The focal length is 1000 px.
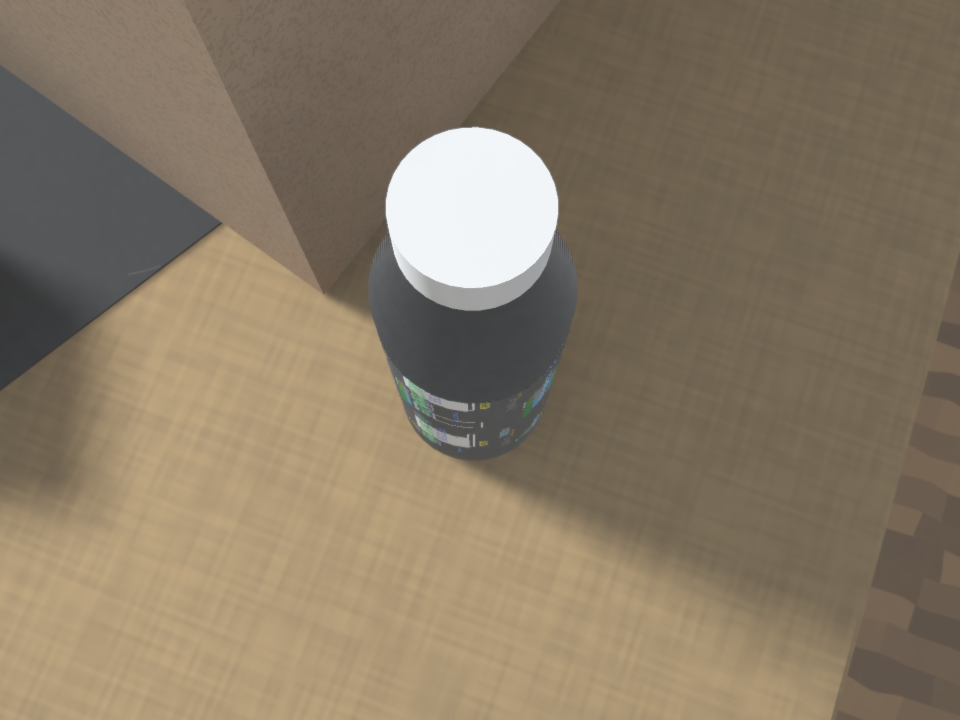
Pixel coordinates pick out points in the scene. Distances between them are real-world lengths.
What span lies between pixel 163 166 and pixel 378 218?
0.222 feet

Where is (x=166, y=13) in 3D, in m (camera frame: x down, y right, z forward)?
(-0.062, -0.056, 0.178)

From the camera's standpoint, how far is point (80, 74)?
0.270 metres

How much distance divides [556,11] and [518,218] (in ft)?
0.657

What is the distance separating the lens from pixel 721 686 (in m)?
0.292

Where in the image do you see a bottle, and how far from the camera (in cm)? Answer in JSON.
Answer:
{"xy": [472, 291], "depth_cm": 17.2}

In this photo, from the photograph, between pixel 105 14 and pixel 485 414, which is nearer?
pixel 105 14

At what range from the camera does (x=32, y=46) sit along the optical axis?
27.9cm

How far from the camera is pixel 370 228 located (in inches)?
12.58

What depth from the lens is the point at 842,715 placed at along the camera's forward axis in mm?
1186

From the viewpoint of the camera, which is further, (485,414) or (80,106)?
(80,106)

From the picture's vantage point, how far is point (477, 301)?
177mm

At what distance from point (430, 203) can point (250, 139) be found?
6.2 centimetres

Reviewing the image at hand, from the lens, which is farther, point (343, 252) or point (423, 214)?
point (343, 252)

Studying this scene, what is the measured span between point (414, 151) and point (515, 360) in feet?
0.165

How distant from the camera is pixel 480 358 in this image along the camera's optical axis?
0.658ft

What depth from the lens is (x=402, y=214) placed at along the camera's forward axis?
173mm

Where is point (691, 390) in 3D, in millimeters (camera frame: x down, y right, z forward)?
(10, 67, 314)
